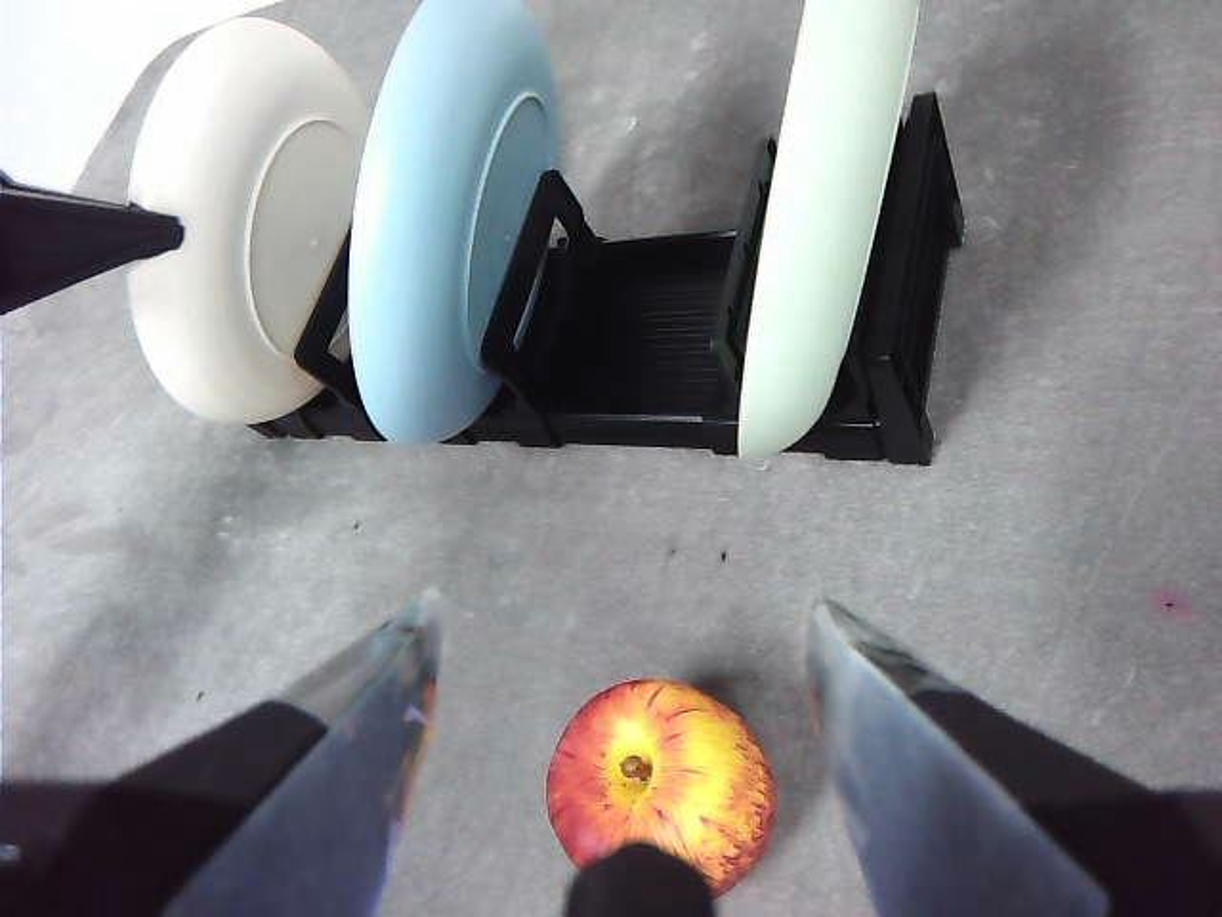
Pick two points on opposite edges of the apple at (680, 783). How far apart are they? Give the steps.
True size ≈ 7.4 cm
Opposite edges: (553, 758), (775, 803)
Size in pixels = √((775 - 553)² + (803 - 758)²) = 227 px
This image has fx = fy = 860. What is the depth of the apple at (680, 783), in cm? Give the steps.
Depth = focal length × true size / size in pixels = 860 × 7.4 / 227 = 28.0 cm
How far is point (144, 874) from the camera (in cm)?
6.2
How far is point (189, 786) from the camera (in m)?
0.076
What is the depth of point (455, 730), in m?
0.382
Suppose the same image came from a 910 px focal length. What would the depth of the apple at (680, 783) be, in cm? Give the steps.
Depth = focal length × true size / size in pixels = 910 × 7.4 / 227 = 29.7 cm
